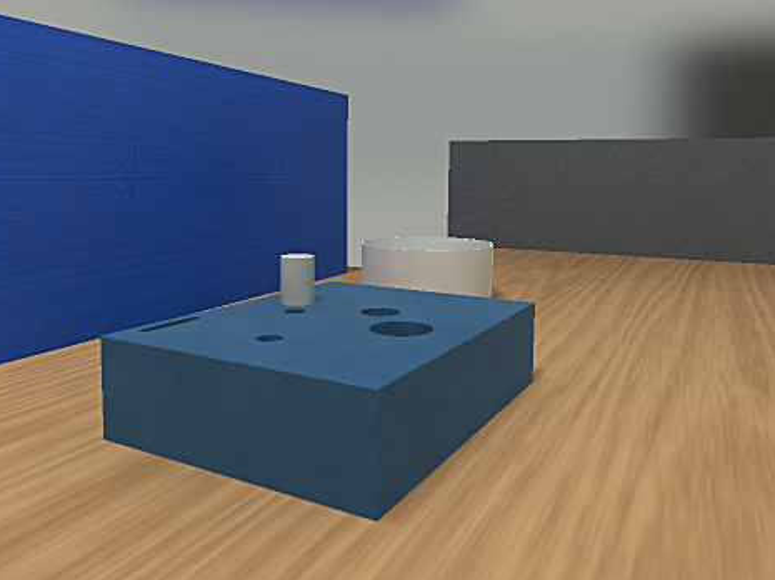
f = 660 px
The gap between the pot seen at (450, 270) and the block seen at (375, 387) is 15.8 cm.
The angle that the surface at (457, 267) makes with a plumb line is 1 degree.
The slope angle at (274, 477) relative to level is 90 degrees.
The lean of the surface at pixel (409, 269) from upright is 1 degree.
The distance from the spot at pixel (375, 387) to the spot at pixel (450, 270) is 40.5 cm.
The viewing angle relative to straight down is 80 degrees.
